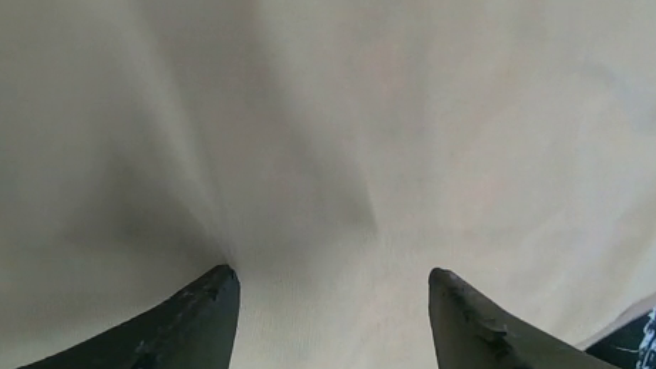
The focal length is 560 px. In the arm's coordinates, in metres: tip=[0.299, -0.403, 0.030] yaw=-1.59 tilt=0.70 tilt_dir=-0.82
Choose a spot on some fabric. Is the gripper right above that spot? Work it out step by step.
Fabric: pixel (337, 80)
Going straight down, the gripper lands at: (303, 255)
Gap right in the picture: about 0.010 m
Gap up in the picture: about 0.049 m
Picture right, in the arm's axes = (cos(yaw), sin(yaw)) = (cos(-1.59), sin(-1.59)) = (-0.019, -1.000)
Picture up, in the arm's axes = (-sin(yaw), cos(yaw)) = (1.000, -0.019)
Move = gap right * picture right + gap up * picture up = 0.010 * (-0.019, -1.000) + 0.049 * (1.000, -0.019) = (0.049, -0.011) m
Goal = tip + move = (0.299, -0.403) + (0.049, -0.011) = (0.348, -0.414) m
Distance to move = sqrt(0.049^2 + (-0.011)^2) = 0.050 m
Lined up (within 0.02 m)? 0.050 >= 0.02, so no
